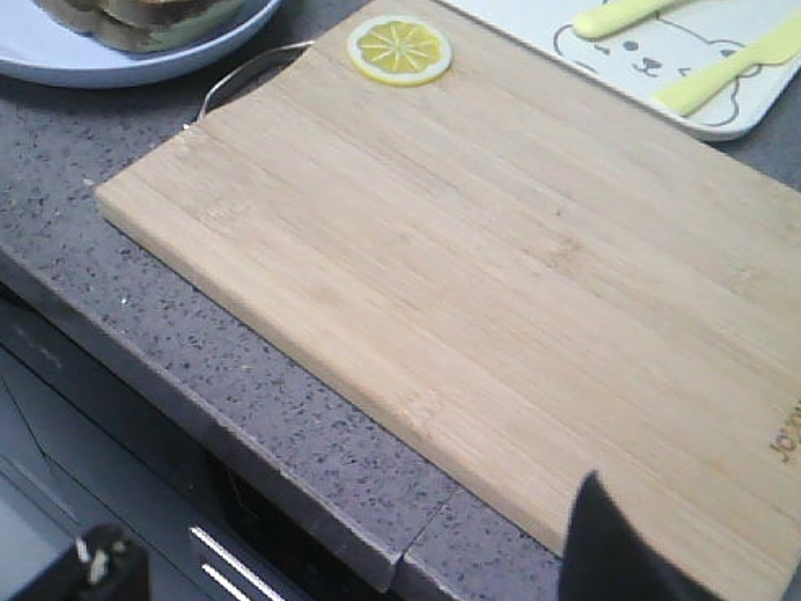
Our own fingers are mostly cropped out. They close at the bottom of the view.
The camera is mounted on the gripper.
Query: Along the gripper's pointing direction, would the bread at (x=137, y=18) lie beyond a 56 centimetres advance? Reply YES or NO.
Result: NO
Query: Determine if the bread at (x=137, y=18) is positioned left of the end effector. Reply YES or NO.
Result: YES
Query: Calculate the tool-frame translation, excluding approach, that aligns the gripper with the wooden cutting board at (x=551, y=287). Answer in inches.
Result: right 4 inches; down 1 inch
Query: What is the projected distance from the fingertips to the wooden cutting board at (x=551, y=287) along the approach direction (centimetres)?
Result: 25 centimetres
